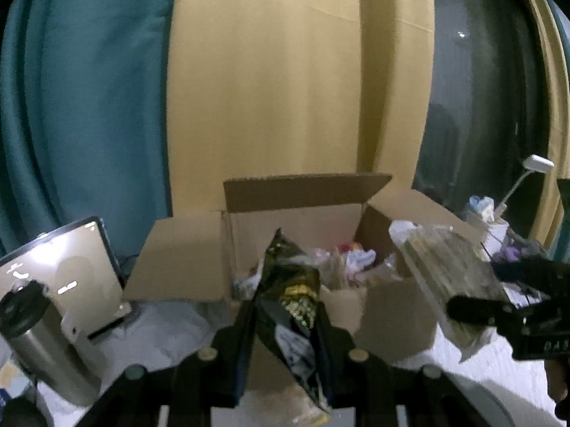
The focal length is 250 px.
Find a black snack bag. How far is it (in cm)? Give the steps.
Pixel: (285, 297)
Endpoints: (256, 322), (315, 318)
Size in the image = sqrt((315 - 256)^2 + (322 - 318)^2) = 59 px
True size ≈ 2.6 cm
Depth = focal length * true size / size in the image = 250 * 2.6 / 59 = 11.0 cm
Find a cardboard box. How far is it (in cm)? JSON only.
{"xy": [193, 255], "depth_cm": 27.8}
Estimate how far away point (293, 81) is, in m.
0.301
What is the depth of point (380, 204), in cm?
42.5
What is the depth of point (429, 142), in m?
0.632
